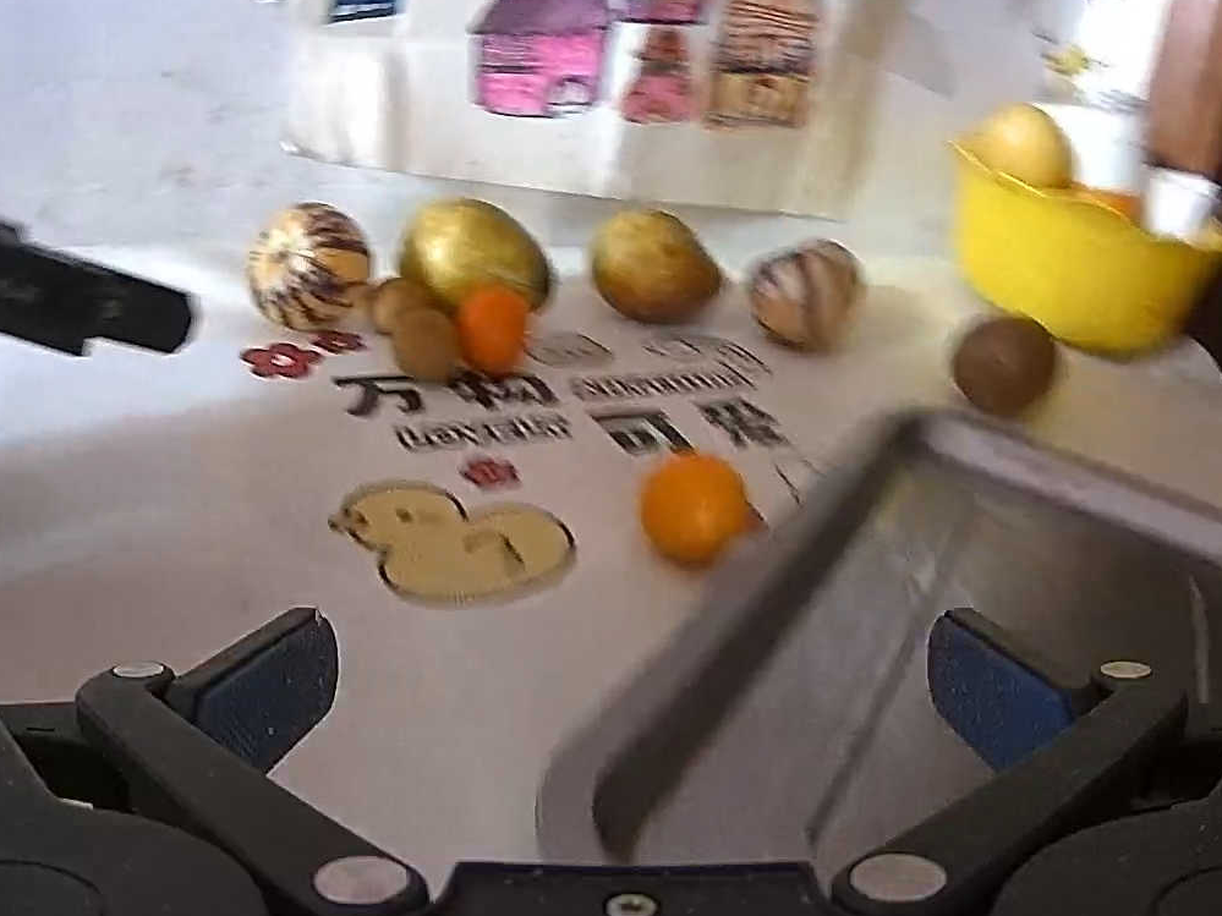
distance from camera to the metal tray at [878, 656] in cm? Number only.
Answer:
25.2
What's the grasp width for the lone orange at [691, 509] in cm? Number only.
Answer:
3.4
For this photo, is the lone orange at [691, 509] or the yellow bowl at [1080, 270] closer to the camera?
Answer:
lone orange
